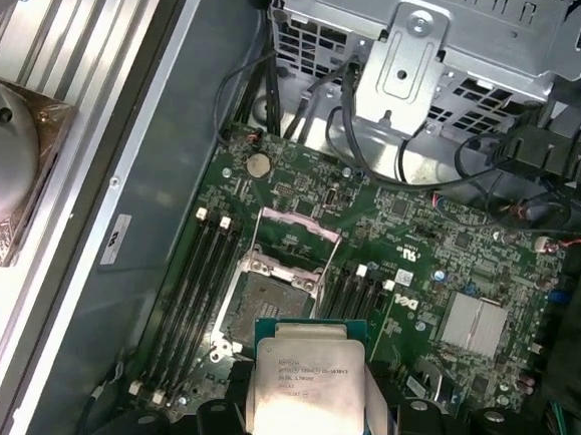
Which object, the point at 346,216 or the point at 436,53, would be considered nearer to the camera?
the point at 436,53

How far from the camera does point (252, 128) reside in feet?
1.11

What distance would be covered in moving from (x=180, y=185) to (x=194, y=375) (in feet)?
0.51

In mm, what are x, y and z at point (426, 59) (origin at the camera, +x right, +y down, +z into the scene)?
(89, -103, 259)

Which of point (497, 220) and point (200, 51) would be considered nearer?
point (200, 51)

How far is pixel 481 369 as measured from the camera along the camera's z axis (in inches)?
12.63

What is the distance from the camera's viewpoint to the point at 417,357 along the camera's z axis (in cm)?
32.2

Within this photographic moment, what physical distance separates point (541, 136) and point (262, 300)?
23.2 centimetres

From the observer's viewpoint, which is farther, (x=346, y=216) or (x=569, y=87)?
(x=346, y=216)

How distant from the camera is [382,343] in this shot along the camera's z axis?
12.72 inches

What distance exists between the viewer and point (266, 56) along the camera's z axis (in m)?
0.33

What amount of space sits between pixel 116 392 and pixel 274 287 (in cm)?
15.3

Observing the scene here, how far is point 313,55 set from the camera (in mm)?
313

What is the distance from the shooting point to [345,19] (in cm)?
26.4

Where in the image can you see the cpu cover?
[302, 221]

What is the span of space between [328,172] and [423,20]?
5.16 inches

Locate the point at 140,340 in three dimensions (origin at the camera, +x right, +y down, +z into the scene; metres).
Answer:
(-0.124, 0.102, 0.326)

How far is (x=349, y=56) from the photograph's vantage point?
294 millimetres
